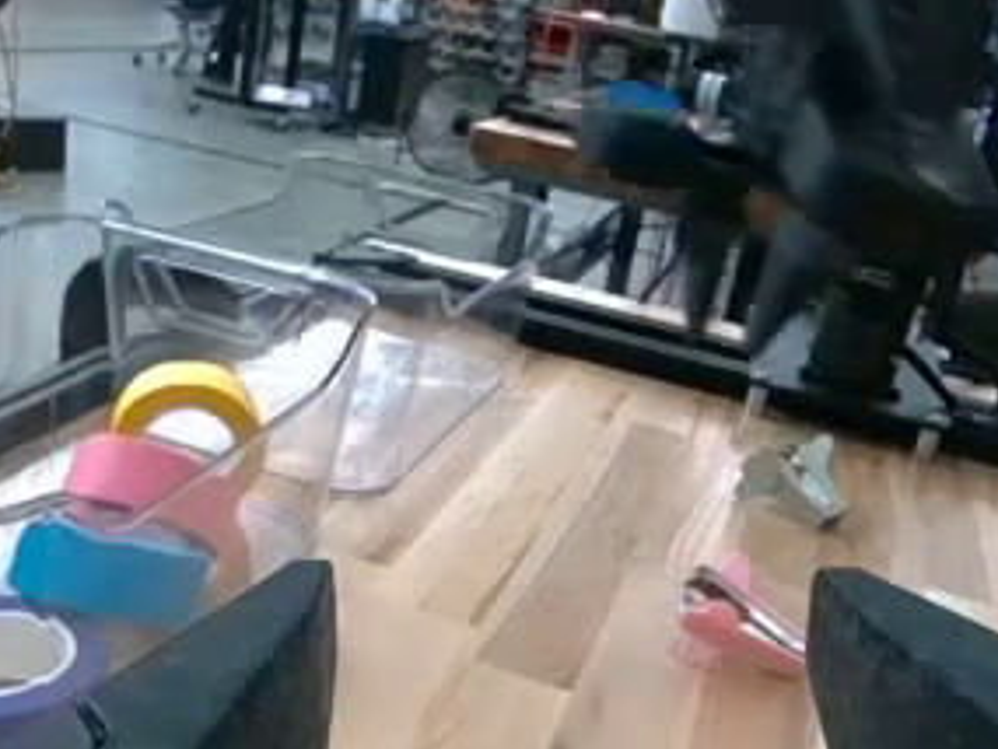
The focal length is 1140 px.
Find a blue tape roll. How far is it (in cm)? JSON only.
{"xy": [92, 572], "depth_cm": 36.2}
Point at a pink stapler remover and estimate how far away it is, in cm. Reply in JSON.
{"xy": [730, 624], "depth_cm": 46.2}
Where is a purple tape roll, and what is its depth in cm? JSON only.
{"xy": [5, 659], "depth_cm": 33.4}
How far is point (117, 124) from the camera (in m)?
4.847
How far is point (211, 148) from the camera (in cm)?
468.7
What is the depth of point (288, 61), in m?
4.869
